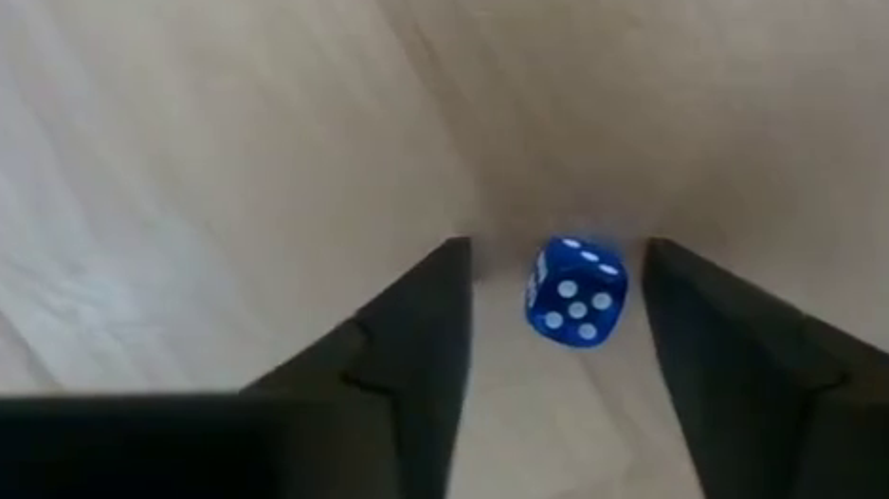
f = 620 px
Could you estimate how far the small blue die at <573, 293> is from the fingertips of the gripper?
11 millimetres
